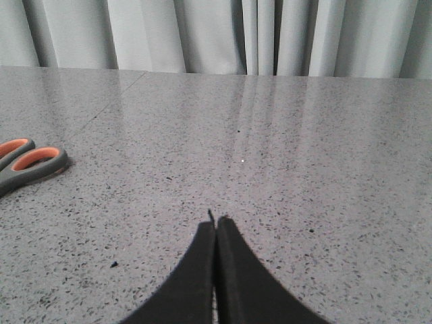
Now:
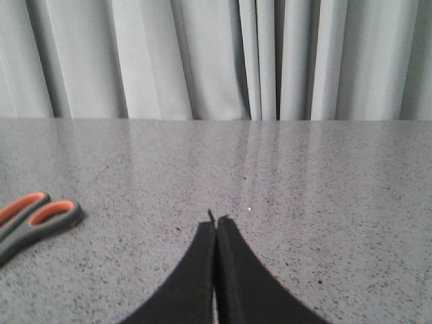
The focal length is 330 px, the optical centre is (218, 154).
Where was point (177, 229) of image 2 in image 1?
[168, 178]
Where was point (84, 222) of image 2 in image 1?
[70, 169]
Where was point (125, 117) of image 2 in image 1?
[115, 68]
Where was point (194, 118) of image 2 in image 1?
[187, 71]
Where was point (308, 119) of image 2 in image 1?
[306, 75]
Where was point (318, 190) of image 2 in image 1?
[314, 144]
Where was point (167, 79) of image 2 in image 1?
[159, 28]
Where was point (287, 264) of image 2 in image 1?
[279, 213]
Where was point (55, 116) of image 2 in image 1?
[41, 65]
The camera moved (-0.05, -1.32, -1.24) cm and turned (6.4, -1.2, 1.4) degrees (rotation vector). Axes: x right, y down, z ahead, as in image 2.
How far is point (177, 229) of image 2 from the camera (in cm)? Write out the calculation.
Same point in image 1: (168, 178)
Lens distortion: small
Corrected for the turn = (168, 178) rotated by (-6.4, 1.2, -1.4) degrees = (175, 217)
Parallax in y = 217 − 229 = -12 px
Pixels from centre = 217 − 154 = 63 px
Depth = (focal length × move down − pixels from centre × move ahead) ÷ parallax = (330 × (-1.32) − 63 × (-1.24)) ÷ (-12) = (-435.6 − (-78.12)) ÷ (-12) = -357.48 ÷ (-12) = 29.8 cm
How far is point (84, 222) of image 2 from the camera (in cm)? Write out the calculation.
Same point in image 1: (70, 169)
Lens distortion: small
Corrected for the turn = (70, 169) rotated by (-6.4, 1.2, -1.4) degrees = (77, 210)
Parallax in y = 210 − 222 = -12 px
Pixels from centre = 210 − 154 = 56 px
Depth = (focal length × move down − pixels from centre × move ahead) ÷ parallax = (330 × (-1.32) − 56 × (-1.24)) ÷ (-12) = (-435.6 − (-69.44)) ÷ (-12) = -366.16 ÷ (-12) = 30.5 cm
